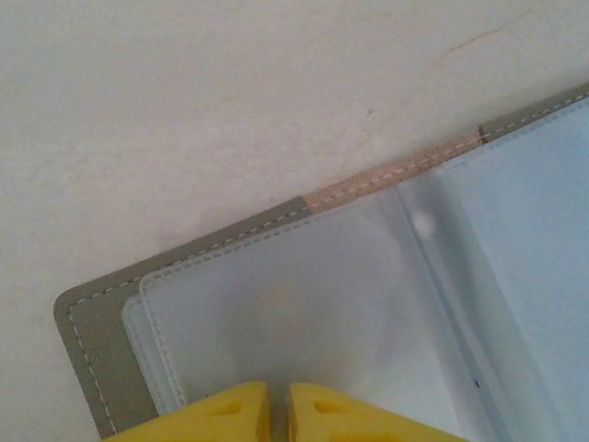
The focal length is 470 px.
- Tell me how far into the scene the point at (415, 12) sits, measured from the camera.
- The camera is 114 millimeters from the point at (415, 12).
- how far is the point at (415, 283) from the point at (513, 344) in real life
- roughly 27 millimeters
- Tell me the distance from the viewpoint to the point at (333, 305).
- It's about 104 millimeters away.
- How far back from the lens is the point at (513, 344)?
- The camera is 109 millimeters from the point at (513, 344).
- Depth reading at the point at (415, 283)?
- Estimated at 107 millimeters.
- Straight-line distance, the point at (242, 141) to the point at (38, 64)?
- Somewhere around 48 millimeters.
